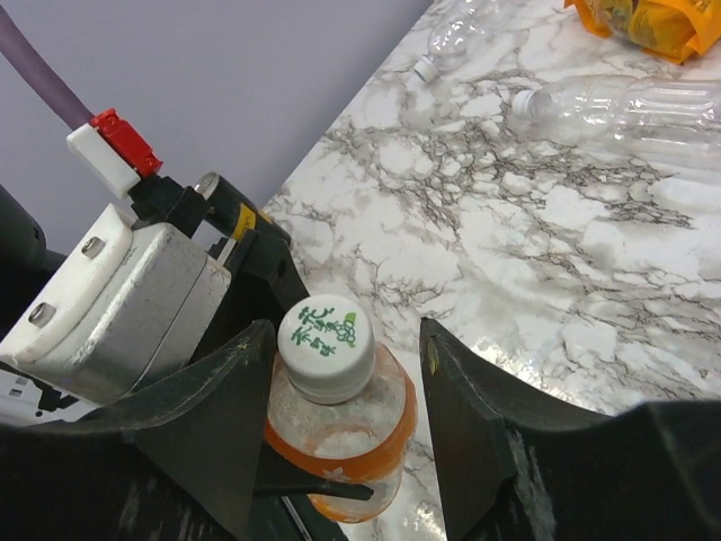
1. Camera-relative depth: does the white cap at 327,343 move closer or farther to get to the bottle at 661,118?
farther
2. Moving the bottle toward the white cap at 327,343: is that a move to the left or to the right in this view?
left
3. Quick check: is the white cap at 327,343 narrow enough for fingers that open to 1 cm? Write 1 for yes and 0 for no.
0
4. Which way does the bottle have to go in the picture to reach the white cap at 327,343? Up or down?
down
